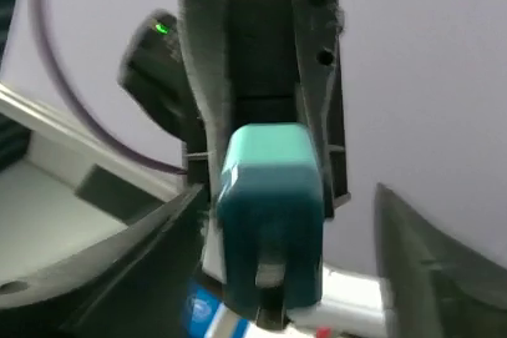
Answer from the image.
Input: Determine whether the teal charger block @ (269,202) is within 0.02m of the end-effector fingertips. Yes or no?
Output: no
